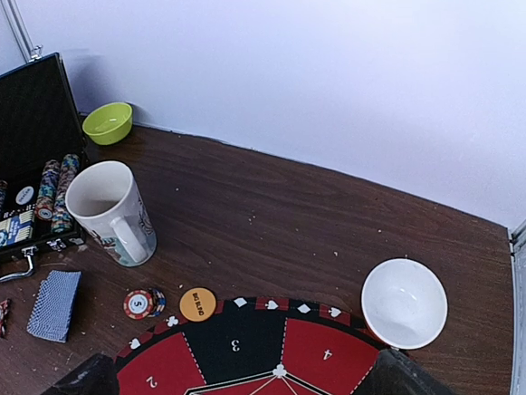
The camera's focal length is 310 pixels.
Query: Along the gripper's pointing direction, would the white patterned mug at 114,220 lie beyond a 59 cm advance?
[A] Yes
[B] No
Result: [B]
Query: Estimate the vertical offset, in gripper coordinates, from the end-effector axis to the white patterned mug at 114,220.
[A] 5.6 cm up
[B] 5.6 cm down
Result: [B]
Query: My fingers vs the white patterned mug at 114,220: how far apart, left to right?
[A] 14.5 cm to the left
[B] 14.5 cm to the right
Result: [A]
